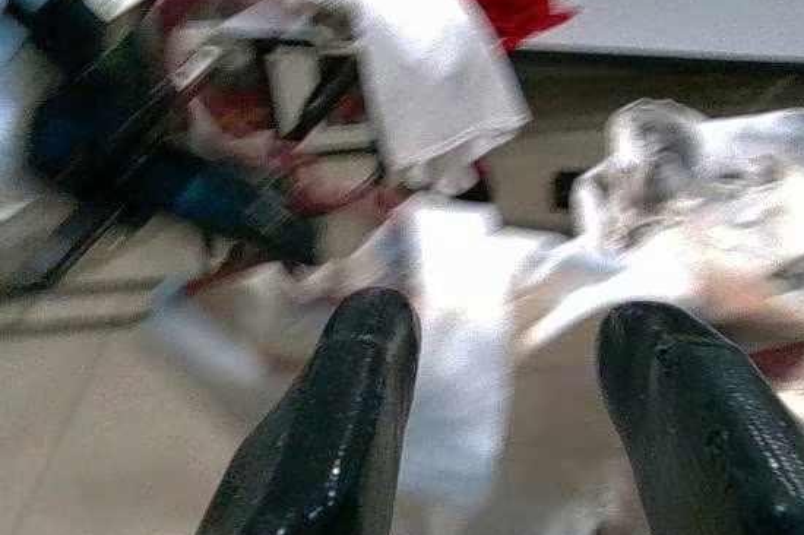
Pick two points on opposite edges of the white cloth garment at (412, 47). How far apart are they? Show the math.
Real size ≈ 20.4 cm
Opposite edges: (362, 78), (478, 7)
Size in pixels = √((478 − 362)² + (78 − 7)²) = 136 px
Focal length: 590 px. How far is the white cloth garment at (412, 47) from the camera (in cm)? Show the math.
Depth = focal length × real size / size in pixels = 590 × 20.4 / 136 = 88.5 cm
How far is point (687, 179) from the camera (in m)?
0.559
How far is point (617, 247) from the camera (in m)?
0.470
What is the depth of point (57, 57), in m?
0.174
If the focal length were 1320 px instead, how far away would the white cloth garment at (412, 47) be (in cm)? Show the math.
Depth = focal length × real size / size in pixels = 1320 × 20.4 / 136 = 198.0 cm
